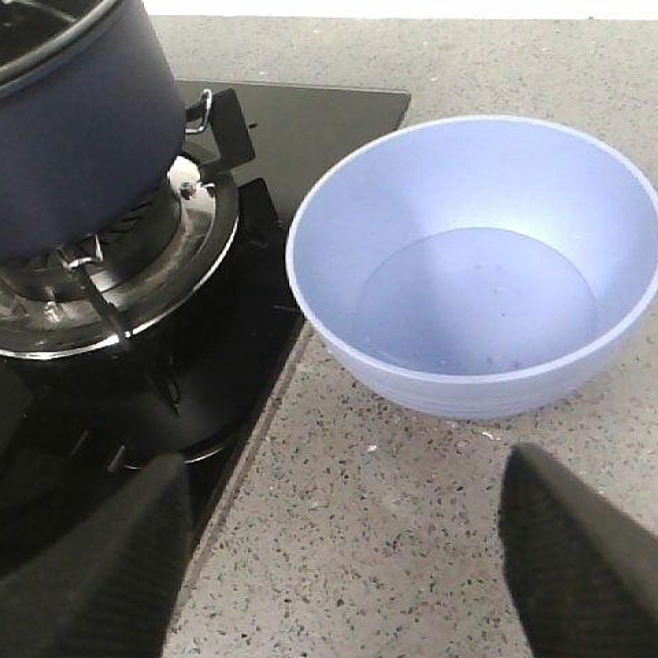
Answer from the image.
[request] How far the fingers are from the lighter blue bowl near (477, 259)? No need to be exact.
[reply] 24 cm
[request] my fingertips and the pot near (45, 119), less than 30 cm apart?
[reply] yes
